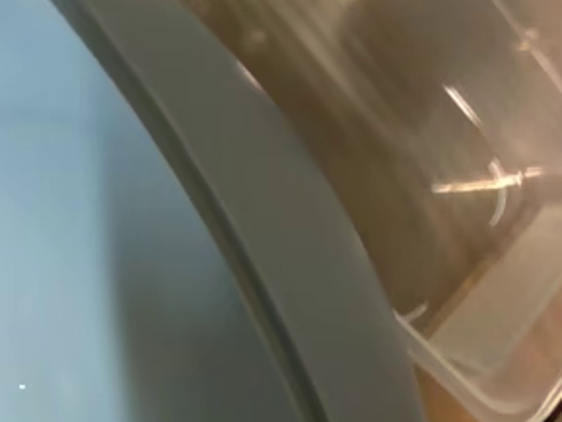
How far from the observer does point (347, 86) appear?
0.941ft

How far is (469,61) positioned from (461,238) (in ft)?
0.27

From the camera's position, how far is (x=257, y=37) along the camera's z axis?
279 mm

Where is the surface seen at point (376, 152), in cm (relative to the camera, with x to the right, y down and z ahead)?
(4.4, -2.7, 28.8)

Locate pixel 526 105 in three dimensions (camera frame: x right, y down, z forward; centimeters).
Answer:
(10.6, -4.6, 26.3)

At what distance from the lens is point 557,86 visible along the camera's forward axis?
0.24 meters

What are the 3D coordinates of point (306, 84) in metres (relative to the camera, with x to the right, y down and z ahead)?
(0.012, -0.055, 0.283)

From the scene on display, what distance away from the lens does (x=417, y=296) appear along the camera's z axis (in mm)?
287

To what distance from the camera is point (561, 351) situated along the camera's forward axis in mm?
207

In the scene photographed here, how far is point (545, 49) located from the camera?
233 mm

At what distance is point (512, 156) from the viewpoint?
29.3 centimetres

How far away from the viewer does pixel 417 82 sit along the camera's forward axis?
0.962 feet

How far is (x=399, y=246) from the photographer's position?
0.29 meters
